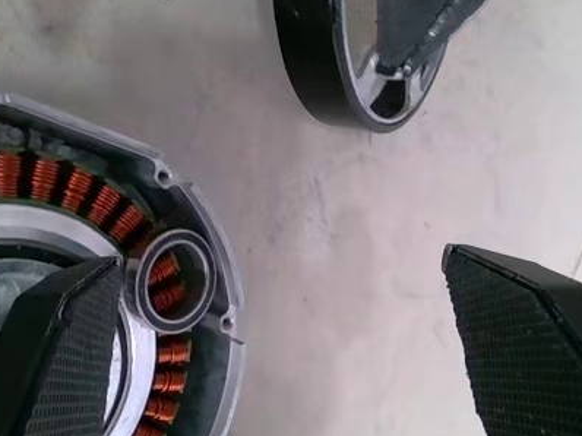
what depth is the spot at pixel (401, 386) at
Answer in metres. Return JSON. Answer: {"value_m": 0.218}
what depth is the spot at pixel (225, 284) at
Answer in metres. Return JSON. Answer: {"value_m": 0.129}
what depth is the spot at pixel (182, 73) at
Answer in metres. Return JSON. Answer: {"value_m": 0.139}
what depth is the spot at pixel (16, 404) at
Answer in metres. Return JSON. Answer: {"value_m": 0.058}
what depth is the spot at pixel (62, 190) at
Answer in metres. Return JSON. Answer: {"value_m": 0.104}
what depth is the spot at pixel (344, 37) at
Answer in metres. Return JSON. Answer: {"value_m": 0.142}
